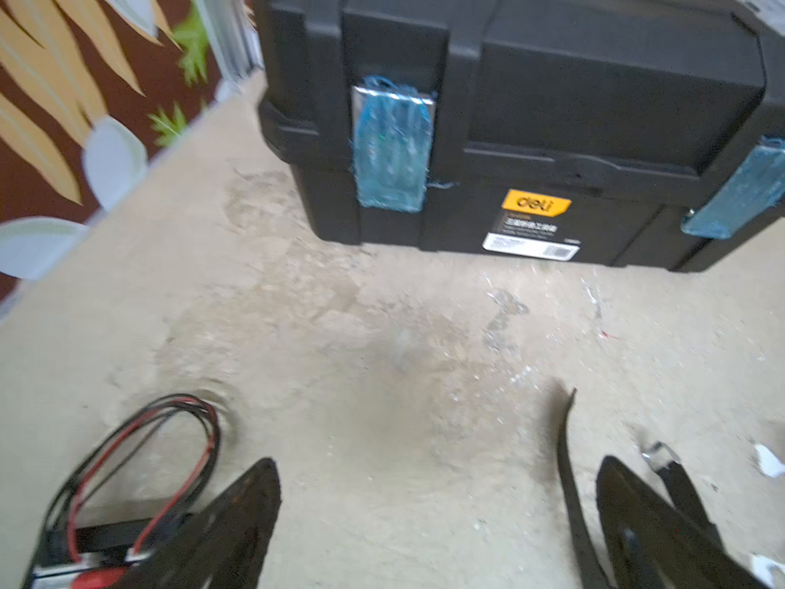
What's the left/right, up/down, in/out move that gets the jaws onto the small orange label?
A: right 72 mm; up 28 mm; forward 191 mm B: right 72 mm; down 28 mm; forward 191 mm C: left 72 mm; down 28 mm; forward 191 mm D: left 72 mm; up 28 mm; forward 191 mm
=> A
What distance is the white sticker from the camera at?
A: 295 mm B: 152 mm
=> A
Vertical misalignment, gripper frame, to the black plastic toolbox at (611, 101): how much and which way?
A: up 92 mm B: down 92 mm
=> A
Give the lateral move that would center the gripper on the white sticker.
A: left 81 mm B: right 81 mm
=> B
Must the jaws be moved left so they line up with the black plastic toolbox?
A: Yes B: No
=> B
